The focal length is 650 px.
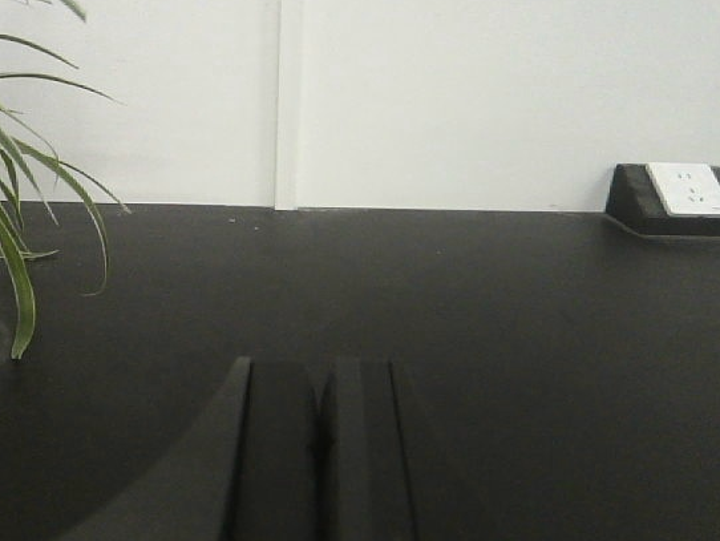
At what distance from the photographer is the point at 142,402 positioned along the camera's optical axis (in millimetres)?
423

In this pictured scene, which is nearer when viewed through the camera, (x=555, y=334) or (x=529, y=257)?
(x=555, y=334)

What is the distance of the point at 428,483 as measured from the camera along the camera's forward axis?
0.283 feet

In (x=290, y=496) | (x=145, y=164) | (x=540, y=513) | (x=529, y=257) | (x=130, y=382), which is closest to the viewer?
(x=290, y=496)

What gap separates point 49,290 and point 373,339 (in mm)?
286

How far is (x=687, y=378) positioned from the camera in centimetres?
50.7

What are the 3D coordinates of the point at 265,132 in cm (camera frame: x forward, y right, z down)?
(79.3, -11.6, -16.9)

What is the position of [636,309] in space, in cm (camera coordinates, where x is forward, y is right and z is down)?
(61.9, 25.1, 3.4)

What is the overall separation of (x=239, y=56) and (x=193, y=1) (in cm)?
7.7

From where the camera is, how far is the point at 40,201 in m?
0.783

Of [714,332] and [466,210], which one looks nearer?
[714,332]

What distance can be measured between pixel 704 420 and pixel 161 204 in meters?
0.616

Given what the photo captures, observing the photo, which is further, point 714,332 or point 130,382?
point 714,332

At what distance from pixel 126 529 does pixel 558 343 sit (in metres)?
0.510

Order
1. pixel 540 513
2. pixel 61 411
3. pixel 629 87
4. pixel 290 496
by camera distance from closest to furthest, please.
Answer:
pixel 290 496, pixel 540 513, pixel 61 411, pixel 629 87

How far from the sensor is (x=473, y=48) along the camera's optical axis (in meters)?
0.797

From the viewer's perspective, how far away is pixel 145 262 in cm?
63.5

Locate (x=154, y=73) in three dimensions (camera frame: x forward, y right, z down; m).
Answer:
(0.747, -0.238, -0.229)

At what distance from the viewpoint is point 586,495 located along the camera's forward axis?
37.8 centimetres

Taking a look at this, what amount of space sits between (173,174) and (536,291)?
0.446 metres

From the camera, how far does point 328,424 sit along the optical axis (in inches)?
3.97

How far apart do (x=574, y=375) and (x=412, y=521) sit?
44.9cm

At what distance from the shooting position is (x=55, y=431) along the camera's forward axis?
391 millimetres
